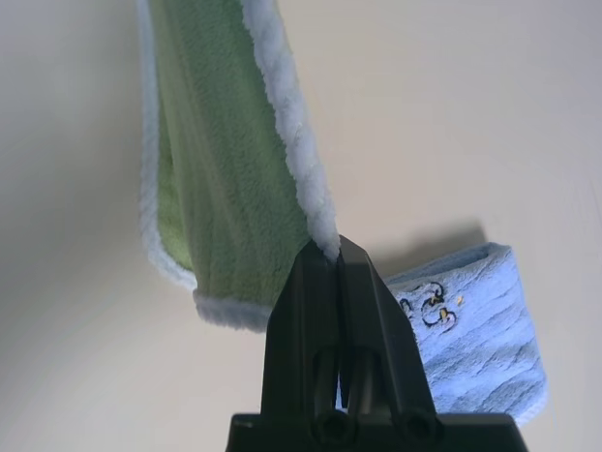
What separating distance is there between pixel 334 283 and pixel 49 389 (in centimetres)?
19.6

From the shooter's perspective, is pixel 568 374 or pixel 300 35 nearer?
pixel 300 35

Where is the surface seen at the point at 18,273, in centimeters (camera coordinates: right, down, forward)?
(-14.7, 2.5, 19.5)

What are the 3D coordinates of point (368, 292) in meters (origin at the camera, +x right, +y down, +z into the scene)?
(0.016, 0.016, 0.093)

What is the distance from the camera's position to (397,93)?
227 millimetres

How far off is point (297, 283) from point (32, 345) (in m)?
0.183

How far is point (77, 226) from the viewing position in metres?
0.203

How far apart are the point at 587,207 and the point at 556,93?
0.090 metres

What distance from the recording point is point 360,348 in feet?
0.258

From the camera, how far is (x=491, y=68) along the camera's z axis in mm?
244

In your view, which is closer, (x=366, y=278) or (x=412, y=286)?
(x=366, y=278)

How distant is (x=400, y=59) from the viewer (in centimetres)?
22.5

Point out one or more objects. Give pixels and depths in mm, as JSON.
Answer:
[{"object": "small folded light blue towel", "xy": [472, 328], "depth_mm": 238}]

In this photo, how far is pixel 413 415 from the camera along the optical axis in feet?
0.211

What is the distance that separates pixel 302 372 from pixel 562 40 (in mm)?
299

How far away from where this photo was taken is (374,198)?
23.0cm

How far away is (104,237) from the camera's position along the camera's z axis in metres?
0.208

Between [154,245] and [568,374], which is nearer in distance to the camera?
[154,245]
